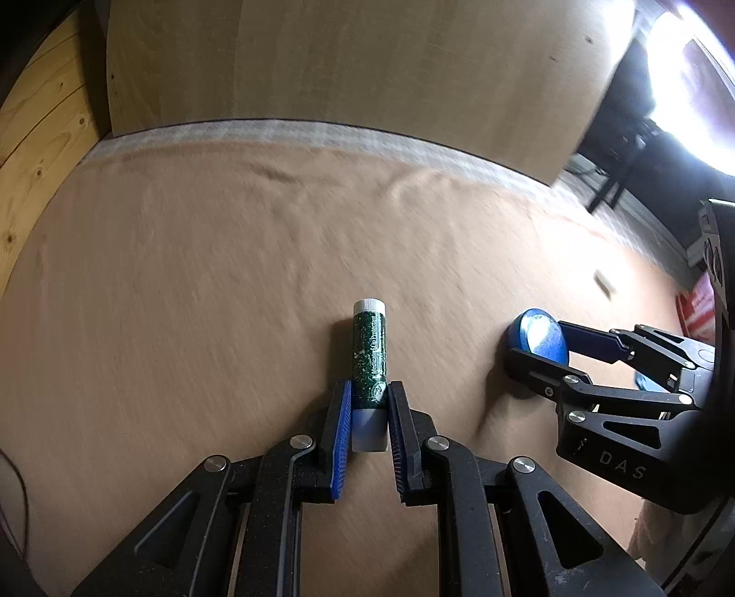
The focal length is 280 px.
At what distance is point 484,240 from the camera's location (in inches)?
7.61

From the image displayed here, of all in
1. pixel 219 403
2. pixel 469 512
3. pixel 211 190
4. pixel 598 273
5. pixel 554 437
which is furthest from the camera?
pixel 598 273

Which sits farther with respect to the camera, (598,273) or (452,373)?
(598,273)

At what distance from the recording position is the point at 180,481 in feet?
0.303

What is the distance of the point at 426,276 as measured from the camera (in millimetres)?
167

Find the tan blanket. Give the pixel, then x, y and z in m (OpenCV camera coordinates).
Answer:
(183, 299), at (-0.100, -0.008, 0.129)

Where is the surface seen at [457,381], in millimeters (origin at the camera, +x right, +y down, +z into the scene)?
(47, 36, 142)

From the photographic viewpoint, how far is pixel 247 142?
0.193 m

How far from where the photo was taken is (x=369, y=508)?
0.352ft

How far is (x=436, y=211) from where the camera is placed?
0.195 meters

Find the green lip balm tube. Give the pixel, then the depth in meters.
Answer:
[370,353], 0.122 meters

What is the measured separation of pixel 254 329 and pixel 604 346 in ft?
0.668

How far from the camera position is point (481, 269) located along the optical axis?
7.10 inches

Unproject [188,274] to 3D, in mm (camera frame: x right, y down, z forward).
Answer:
(-102, -22, 136)

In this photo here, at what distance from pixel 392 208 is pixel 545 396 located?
0.497 ft

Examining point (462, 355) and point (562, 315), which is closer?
point (462, 355)

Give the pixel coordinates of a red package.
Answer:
[698, 302]

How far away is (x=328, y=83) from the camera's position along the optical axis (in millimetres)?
193

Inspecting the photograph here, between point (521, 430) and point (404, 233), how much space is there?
14.4 cm

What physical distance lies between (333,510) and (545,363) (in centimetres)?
12.5
